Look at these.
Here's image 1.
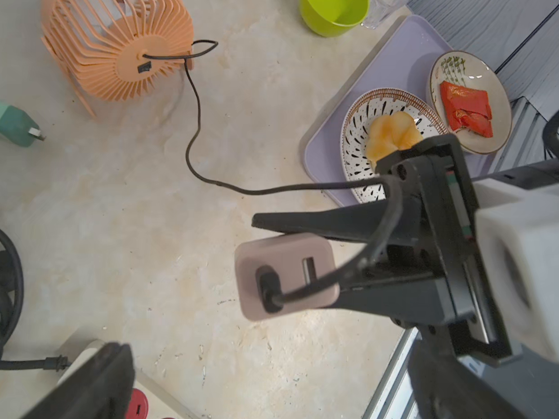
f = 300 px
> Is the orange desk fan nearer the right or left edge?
Left.
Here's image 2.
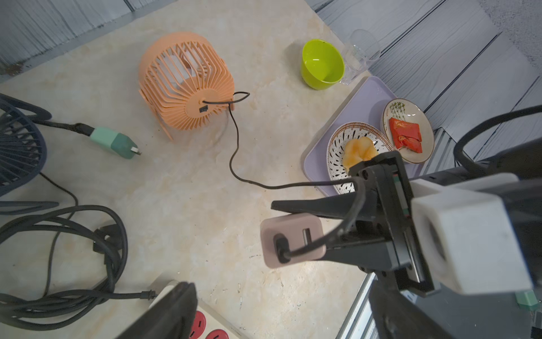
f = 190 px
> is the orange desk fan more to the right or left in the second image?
Left.
